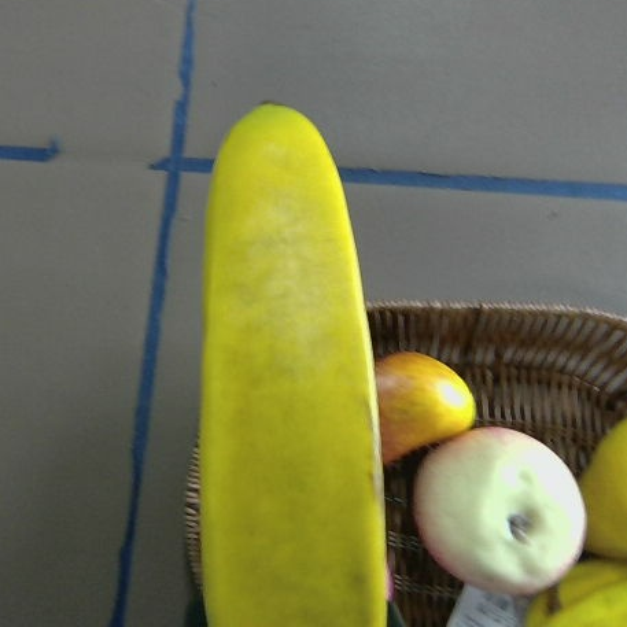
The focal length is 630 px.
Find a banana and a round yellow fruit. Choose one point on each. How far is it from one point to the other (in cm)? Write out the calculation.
Banana: pixel (292, 520), depth ≈ 10.9 cm
Round yellow fruit: pixel (424, 399), depth ≈ 33.0 cm
Difference across the image ≈ 9.1 cm
Depth difference = 33.0 - 10.9 = 22.1 cm
Straight-line distance = sqrt(difference across the image^2 + depth difference^2) = sqrt(9.1^2 + 22.1^2) = 23.9 cm
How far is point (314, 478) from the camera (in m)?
0.110
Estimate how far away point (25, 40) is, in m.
0.463
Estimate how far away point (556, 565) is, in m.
0.295
